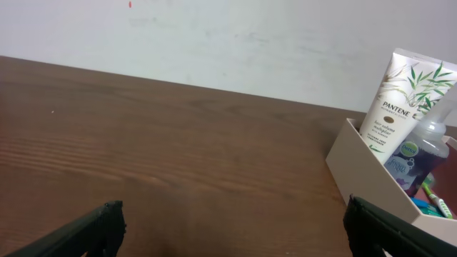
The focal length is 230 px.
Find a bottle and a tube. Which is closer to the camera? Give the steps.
Bottle: pixel (421, 153), depth ≈ 33.2 cm
Tube: pixel (419, 78), depth ≈ 28.1 cm
Comparison: 28.1 < 33.2
Closer: tube
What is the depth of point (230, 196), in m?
0.32
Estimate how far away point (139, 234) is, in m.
0.25
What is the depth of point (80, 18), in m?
0.52
